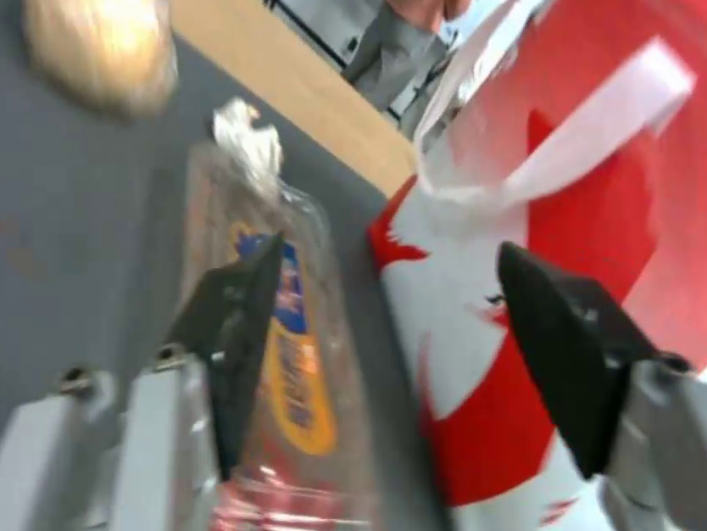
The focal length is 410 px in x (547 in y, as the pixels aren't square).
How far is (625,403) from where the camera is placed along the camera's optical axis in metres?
0.083

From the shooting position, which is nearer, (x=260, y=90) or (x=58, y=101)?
(x=58, y=101)

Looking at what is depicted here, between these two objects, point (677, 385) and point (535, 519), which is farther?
point (535, 519)

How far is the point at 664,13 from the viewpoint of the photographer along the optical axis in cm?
19.9

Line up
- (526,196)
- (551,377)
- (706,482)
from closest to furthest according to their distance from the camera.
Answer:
(706,482), (551,377), (526,196)

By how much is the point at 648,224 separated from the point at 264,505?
21.1 centimetres

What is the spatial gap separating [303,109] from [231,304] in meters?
0.476

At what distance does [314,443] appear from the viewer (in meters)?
0.216

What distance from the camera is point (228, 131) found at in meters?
0.337

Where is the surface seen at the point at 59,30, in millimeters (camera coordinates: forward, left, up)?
(231, 164, 98)

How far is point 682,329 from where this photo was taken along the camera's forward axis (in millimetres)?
202

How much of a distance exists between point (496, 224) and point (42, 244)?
255mm

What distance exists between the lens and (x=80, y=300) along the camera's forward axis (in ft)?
0.655

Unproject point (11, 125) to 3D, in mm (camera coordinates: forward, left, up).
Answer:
(225, 186, 57)

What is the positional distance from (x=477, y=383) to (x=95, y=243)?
236 mm

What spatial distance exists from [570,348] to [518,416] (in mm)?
170

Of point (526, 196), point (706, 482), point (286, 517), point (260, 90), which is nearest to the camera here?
point (706, 482)

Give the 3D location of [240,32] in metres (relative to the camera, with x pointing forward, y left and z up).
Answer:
(0.540, 0.148, 0.228)

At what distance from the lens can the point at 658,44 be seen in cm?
19.3

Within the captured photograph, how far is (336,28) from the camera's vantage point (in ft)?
10.201

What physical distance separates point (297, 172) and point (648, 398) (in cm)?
38.0

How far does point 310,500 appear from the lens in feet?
0.638

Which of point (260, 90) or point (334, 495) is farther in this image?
point (260, 90)
